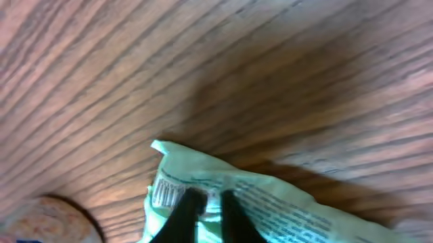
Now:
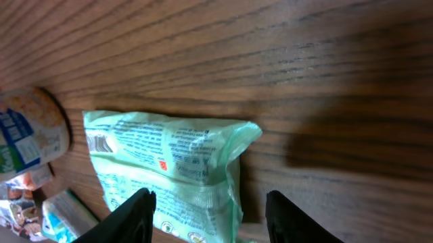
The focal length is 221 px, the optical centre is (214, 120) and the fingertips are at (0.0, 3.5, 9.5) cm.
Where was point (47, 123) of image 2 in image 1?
[73, 238]
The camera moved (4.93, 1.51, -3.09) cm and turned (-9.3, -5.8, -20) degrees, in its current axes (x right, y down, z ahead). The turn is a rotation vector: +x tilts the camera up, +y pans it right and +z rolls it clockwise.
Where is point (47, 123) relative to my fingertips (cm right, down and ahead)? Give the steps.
Same point in image 1: (73, 238)
Lens distortion: small
Corrected for the turn = (73, 238) rotated by (9.3, 5.8, 20) degrees = (86, 146)
Shift in x = 86 - 47 = 39 px
Pixels from centre = 86 - 214 = -128 px
Depth = (focal length · move right - pixels from centre · move ahead) / shift = (221 · 4.93 - (-128) · (-3.09)) / 39 = (1089.53 - 395.52) / 39 = 694.01 / 39 = 17.8 cm
Right of the camera ≈ -13.7 cm
Down from the camera ≈ 0.2 cm
From the fingertips = (right, down, depth) - fingertips = (-13.7, 0.2, 17.8) - (0.0, 3.5, 9.5) = (-13.7, -3.3, 8.3) cm
Between the fingers? no
